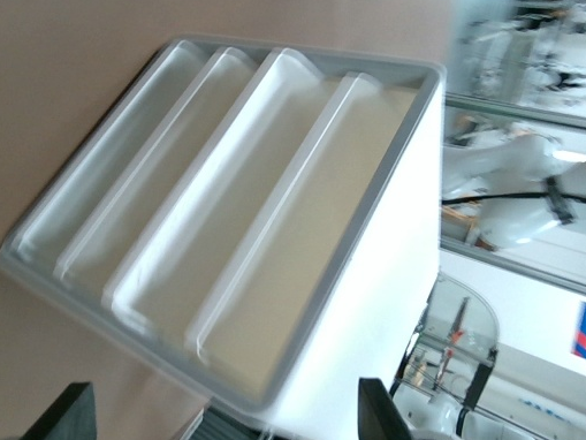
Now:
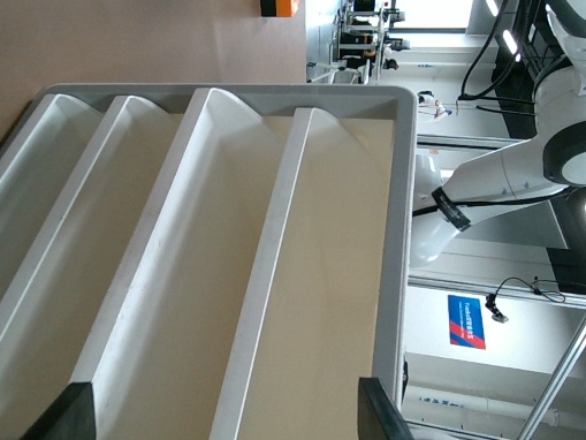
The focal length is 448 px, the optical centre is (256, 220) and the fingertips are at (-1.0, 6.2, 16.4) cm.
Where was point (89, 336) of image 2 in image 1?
[149, 221]
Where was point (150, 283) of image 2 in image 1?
[204, 196]
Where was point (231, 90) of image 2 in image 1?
[302, 52]
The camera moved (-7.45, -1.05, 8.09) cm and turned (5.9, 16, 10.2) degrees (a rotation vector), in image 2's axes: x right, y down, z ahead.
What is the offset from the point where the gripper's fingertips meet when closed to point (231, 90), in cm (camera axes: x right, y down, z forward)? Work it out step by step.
In image 1: (302, 52)
Lens distortion: small
Without the rotation = (302, 52) rotated by (-5.9, -16, -10.2) degrees = (151, 106)
Parallax in x = 151 − 231 = -80 px
Pixels from centre = 151 − 256 = -105 px
Depth = (focal length × move right − pixels from centre × move ahead) ÷ parallax = (448 × (-7.45) − (-105) × 8.09) ÷ (-80) = (-3337.6 − (-849.45)) ÷ (-80) = -2488.15 ÷ (-80) = 31.1 cm
Right of the camera = (x − centre x) × depth ÷ focal length = (231 − 256) × 31.1 ÷ 448 = -1.7 cm
Down from the camera = (y − centre y) × depth ÷ focal length = (90 − 220) × 31.1 ÷ 448 = -9.0 cm
Offset = (right, down, depth) − fingertips = (-1.7, -9.0, 31.1) − (-1.0, 6.2, 16.4) = (-0.7, -15.2, 14.7) cm
Is that point where the fingertips would close? no
